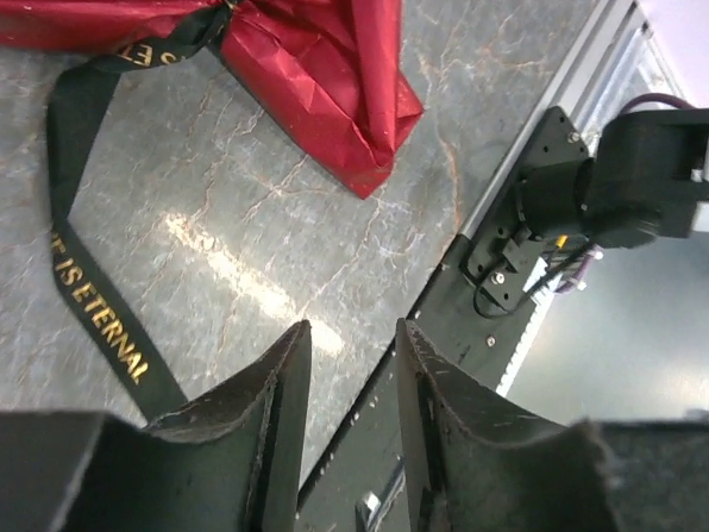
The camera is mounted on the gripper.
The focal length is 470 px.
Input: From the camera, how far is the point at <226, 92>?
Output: around 11.4in
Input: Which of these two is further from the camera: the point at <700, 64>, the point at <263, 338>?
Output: the point at <700, 64>
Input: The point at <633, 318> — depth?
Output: around 20.7in
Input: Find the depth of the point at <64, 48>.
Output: around 9.0in
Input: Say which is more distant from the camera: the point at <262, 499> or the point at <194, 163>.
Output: the point at <194, 163>
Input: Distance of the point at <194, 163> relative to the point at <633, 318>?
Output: around 19.6in
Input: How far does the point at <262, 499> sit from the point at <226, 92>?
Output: around 10.6in
